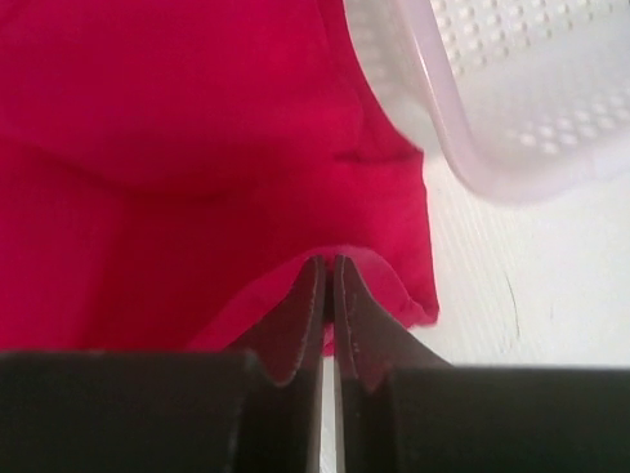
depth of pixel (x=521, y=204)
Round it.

The camera sees pixel (x=521, y=204) at a depth of 20 cm.

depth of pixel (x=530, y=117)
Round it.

The camera sees pixel (x=530, y=117) at a depth of 25 cm.

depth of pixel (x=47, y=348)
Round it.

The camera sees pixel (x=47, y=348) at a depth of 26 cm.

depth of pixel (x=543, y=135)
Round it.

The camera sees pixel (x=543, y=135) at a depth of 23 cm.

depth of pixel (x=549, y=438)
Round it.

The camera sees pixel (x=549, y=438) at a depth of 3 cm.

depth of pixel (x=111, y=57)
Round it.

The camera sees pixel (x=111, y=57) at a depth of 24 cm.

